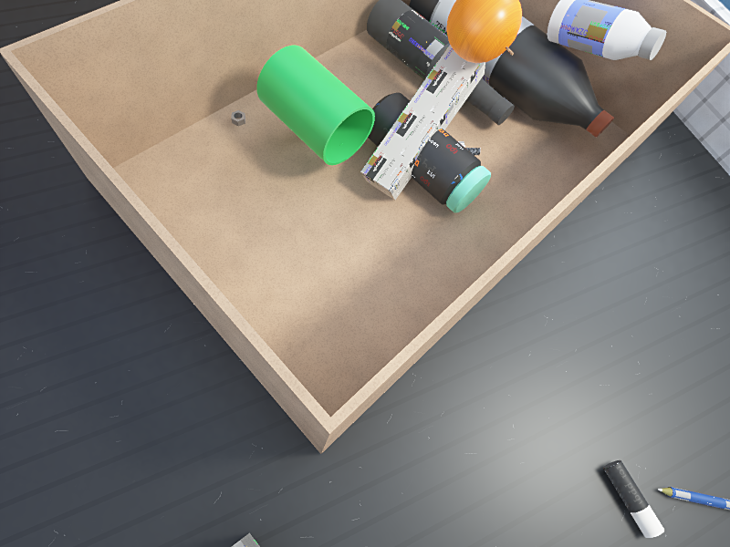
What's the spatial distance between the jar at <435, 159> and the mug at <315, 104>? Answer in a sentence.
They're about 14.4 centimetres apart.
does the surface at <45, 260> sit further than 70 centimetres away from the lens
No.
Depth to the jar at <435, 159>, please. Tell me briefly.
Roughly 51.4 centimetres from the viewpoint.
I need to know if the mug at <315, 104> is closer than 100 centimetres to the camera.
Yes.
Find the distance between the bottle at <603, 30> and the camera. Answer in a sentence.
The camera is 51.6 centimetres from the bottle at <603, 30>.
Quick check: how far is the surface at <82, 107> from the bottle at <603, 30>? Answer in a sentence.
That's roughly 55.7 centimetres.
